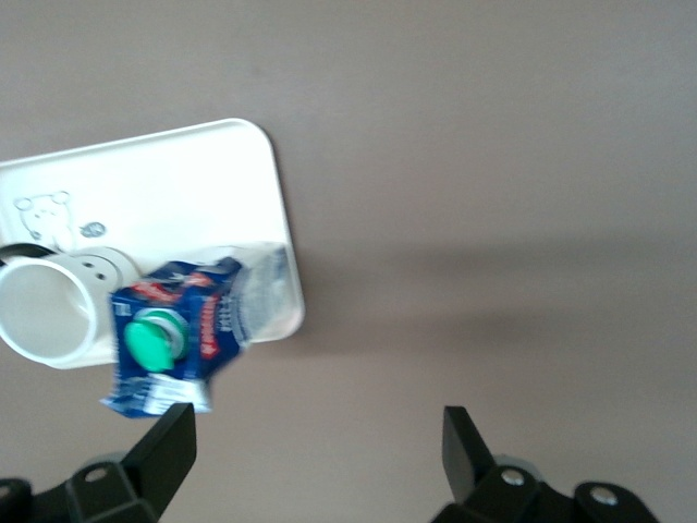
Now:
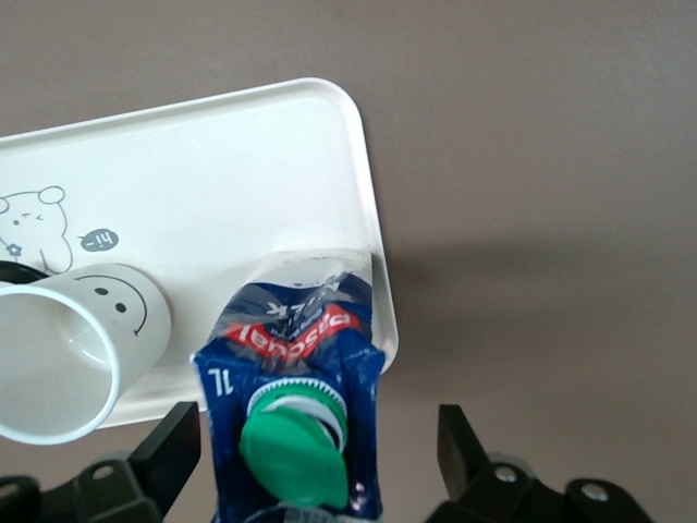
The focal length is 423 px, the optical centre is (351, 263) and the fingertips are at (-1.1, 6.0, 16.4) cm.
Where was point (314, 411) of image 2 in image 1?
[161, 323]
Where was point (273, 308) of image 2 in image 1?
[175, 276]
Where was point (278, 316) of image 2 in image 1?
[175, 280]
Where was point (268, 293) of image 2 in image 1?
[179, 267]
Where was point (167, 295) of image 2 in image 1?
[139, 270]
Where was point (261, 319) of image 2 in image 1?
[161, 281]
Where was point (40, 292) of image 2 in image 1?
[48, 264]
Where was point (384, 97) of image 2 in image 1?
[291, 132]
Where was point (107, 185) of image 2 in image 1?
[98, 191]
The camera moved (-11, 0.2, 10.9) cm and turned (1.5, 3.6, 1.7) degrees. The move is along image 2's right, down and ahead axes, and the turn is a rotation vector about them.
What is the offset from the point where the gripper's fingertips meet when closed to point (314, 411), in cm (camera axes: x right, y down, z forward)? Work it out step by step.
In image 1: (161, 323)
Lens distortion: small
Corrected for the turn = (161, 323) rotated by (-1.5, -3.6, -1.7) degrees = (129, 343)
Parallax in x = 129 − 314 = -185 px
Pixels from centre = 129 − 351 = -222 px
Depth = (focal length × move right − pixels from centre × move ahead) ÷ parallax = (423 × (-11) − (-222) × 10.9) ÷ (-185) = (-4653 − (-2419.8)) ÷ (-185) = -2233.2 ÷ (-185) = 12.1 cm
Right of the camera = (x − centre x) × depth ÷ focal length = (314 − 351) × 12.1 ÷ 423 = -1.1 cm
Down from the camera = (y − centre y) × depth ÷ focal length = (411 − 263) × 12.1 ÷ 423 = 4.2 cm
From the fingertips = (right, down, depth) − fingertips = (-1.1, 4.2, 12.1) − (-1.1, 6.0, 16.4) = (0.0, -1.8, -4.3) cm
Between the fingers? no
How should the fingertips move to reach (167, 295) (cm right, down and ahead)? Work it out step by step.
In image 1: (139, 270)
Lens distortion: small
Corrected for the turn = (139, 270) rotated by (-1.5, -3.6, -1.7) degrees = (105, 288)
Parallax in x = 105 − 167 = -62 px
Pixels from centre = 105 − 351 = -246 px
Depth = (focal length × move right − pixels from centre × move ahead) ÷ parallax = (423 × (-11) − (-246) × 10.9) ÷ (-62) = (-4653 − (-2681.4)) ÷ (-62) = -1971.6 ÷ (-62) = 31.8 cm
Right of the camera = (x − centre x) × depth ÷ focal length = (167 − 351) × 31.8 ÷ 423 = -13.8 cm
Down from the camera = (y − centre y) × depth ÷ focal length = (295 − 263) × 31.8 ÷ 423 = 2.4 cm
From the fingertips = (right, down, depth) − fingertips = (-13.8, 2.4, 31.8) − (-1.1, 6.0, 16.4) = (-12.7, -3.6, 15.4) cm
Between the fingers? no
